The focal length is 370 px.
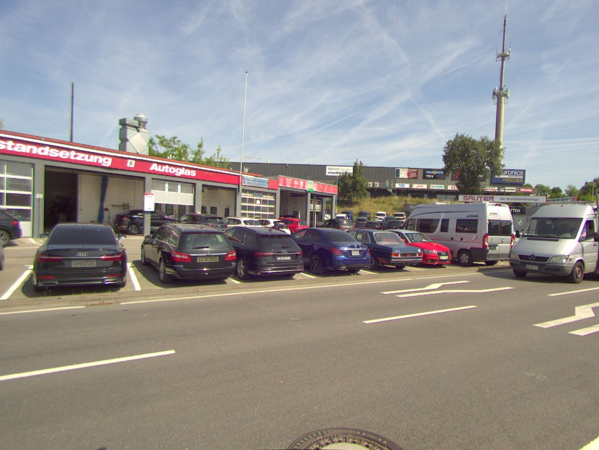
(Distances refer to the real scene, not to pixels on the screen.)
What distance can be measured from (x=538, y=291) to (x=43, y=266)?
11369 mm

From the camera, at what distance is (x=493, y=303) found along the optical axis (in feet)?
24.9

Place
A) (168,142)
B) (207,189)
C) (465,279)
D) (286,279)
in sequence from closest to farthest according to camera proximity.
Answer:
(286,279) → (465,279) → (207,189) → (168,142)

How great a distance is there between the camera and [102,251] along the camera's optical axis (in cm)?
817

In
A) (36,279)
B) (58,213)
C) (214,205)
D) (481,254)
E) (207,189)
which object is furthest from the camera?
(214,205)

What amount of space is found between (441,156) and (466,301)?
203ft

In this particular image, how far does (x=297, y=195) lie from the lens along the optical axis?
4244cm

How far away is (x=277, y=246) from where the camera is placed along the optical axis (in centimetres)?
1017

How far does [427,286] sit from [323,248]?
11.1 feet

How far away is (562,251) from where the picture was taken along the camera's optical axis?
11600 millimetres

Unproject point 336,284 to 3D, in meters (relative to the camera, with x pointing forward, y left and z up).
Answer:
(9.63, -0.96, -1.50)

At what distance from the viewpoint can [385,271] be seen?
11.9 metres

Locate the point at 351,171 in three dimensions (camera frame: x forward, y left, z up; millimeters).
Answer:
(73464, -10373, 10151)

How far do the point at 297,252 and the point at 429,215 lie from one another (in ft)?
30.8

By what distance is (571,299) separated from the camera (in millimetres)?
8084

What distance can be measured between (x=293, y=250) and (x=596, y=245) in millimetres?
10288

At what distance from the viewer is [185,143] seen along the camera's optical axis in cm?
4670

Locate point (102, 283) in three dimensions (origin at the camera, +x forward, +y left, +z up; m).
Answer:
(9.12, 4.85, -1.38)

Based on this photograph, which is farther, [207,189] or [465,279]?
[207,189]

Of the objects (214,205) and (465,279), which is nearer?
(465,279)

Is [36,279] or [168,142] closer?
[36,279]

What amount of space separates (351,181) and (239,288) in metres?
65.8

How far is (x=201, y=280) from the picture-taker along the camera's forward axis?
9.88m
